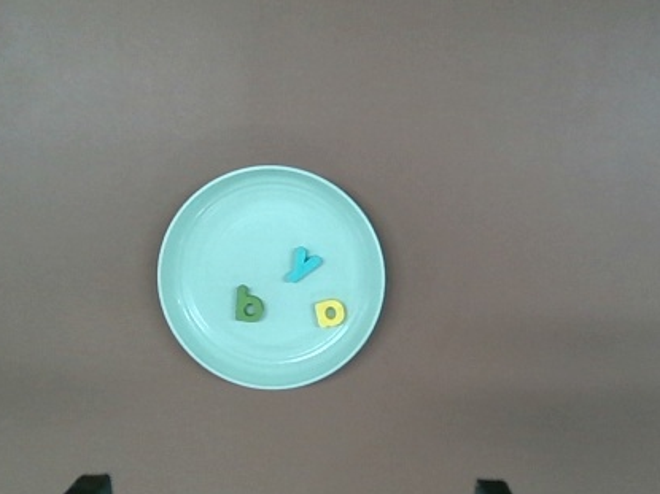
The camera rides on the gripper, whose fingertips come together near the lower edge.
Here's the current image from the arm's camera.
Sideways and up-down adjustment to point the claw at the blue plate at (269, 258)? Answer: Left: 4.8 cm, up: 2.4 cm.
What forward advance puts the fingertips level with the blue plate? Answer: 39.7 cm.
